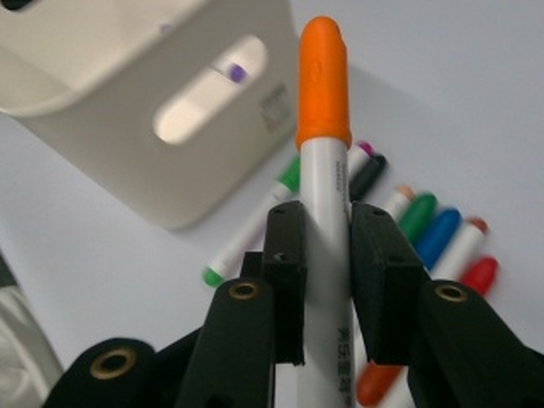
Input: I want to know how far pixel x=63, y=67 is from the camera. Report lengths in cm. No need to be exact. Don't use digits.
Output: Thirty-eight centimetres
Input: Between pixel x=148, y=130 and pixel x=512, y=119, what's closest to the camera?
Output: Pixel x=148, y=130
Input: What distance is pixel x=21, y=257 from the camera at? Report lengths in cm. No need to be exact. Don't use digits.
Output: Thirty-two centimetres
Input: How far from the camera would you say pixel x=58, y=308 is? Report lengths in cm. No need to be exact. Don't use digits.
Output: Twenty-nine centimetres
